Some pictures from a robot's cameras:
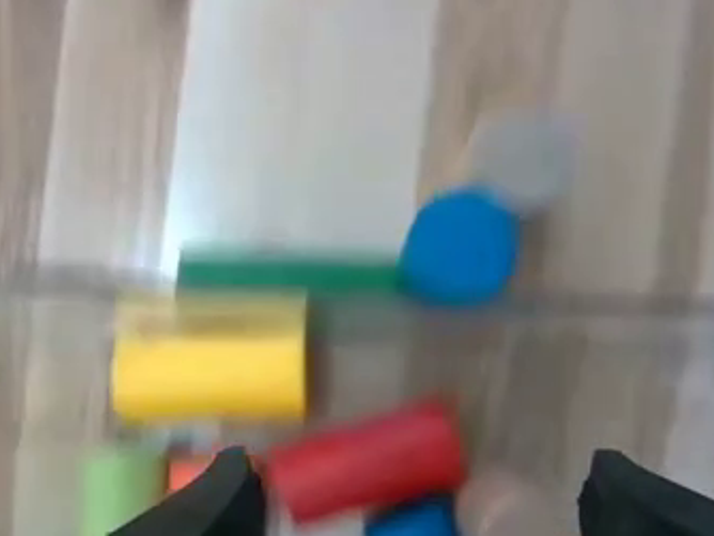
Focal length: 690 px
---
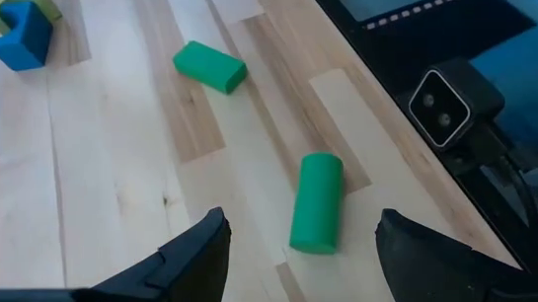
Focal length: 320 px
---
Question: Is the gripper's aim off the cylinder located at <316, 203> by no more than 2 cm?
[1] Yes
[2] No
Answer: 2

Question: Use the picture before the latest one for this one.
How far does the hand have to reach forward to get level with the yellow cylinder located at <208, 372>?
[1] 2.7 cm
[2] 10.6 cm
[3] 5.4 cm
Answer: 2

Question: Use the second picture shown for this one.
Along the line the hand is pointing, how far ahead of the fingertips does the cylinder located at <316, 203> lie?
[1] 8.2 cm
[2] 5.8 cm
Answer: 1

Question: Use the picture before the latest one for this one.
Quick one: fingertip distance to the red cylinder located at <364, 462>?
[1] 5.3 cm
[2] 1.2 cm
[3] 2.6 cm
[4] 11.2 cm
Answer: 4

